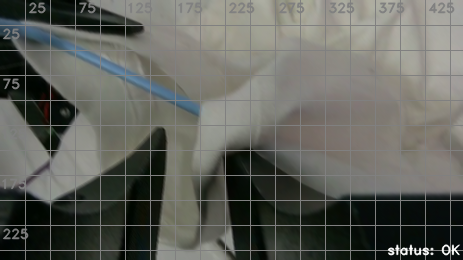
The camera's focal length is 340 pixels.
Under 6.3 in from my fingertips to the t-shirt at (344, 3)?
No.
